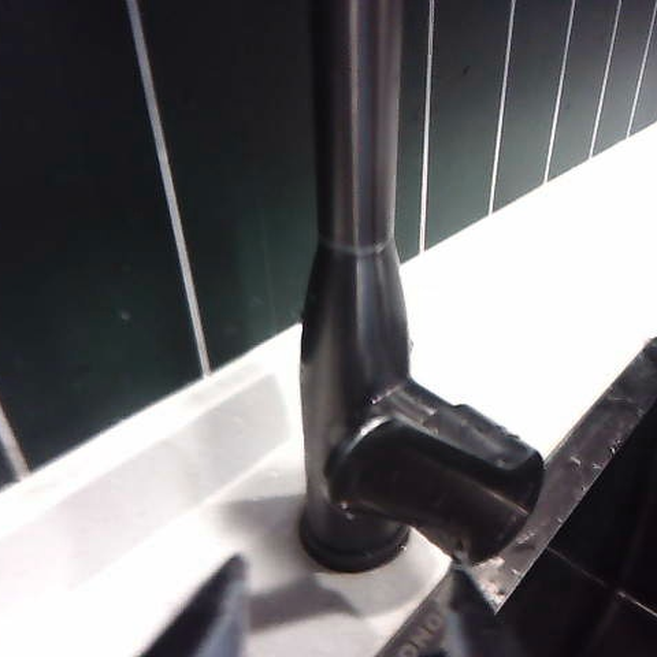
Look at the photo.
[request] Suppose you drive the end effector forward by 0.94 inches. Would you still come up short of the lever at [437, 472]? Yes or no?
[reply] Yes.
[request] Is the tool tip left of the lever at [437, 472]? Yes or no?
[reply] Yes.
